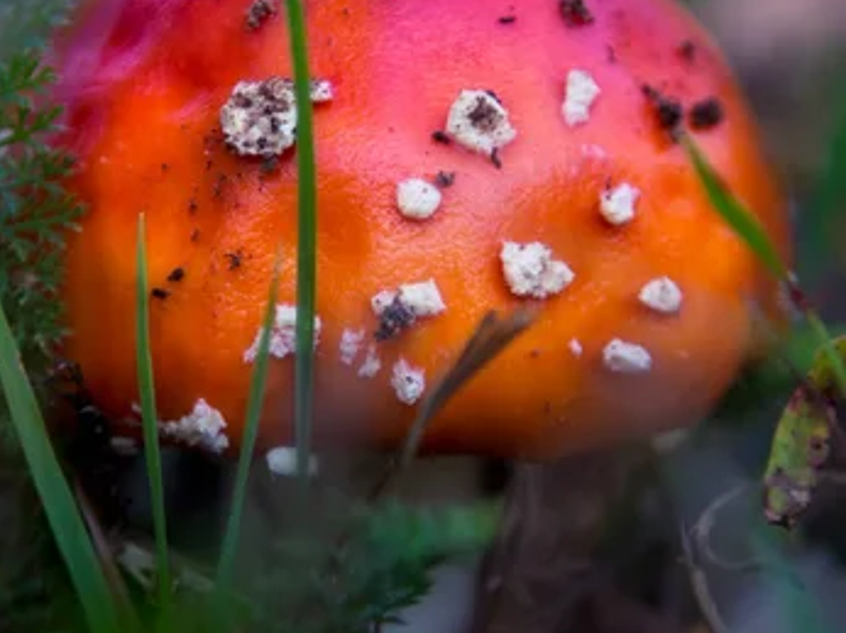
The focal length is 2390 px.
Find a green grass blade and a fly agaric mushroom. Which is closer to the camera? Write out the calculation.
Green grass blade: at (299, 45), depth ≈ 20.1 cm
Fly agaric mushroom: at (414, 155), depth ≈ 22.5 cm
Comparison: 20.1 < 22.5
Answer: green grass blade
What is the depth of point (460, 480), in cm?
26.3
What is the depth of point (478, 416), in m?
0.221
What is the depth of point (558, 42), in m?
0.234
